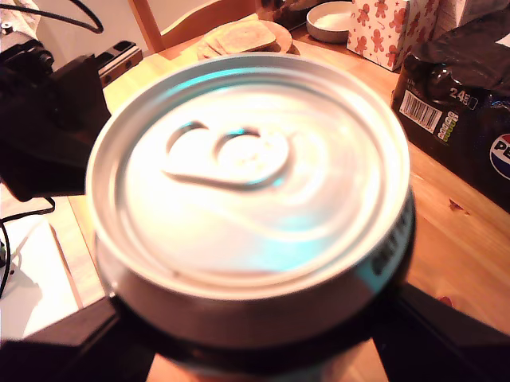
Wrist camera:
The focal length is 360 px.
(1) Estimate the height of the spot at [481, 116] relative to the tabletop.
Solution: 0.094m
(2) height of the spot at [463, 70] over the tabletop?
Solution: 0.121m
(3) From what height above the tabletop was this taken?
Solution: 0.373m
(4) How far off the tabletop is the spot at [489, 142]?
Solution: 0.072m
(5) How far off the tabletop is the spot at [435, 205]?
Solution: 0.000m
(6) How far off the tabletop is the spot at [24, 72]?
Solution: 0.273m
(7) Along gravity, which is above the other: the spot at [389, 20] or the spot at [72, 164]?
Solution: The spot at [72, 164]
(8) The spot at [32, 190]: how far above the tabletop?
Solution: 0.229m
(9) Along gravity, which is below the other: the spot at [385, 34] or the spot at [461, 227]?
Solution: The spot at [461, 227]
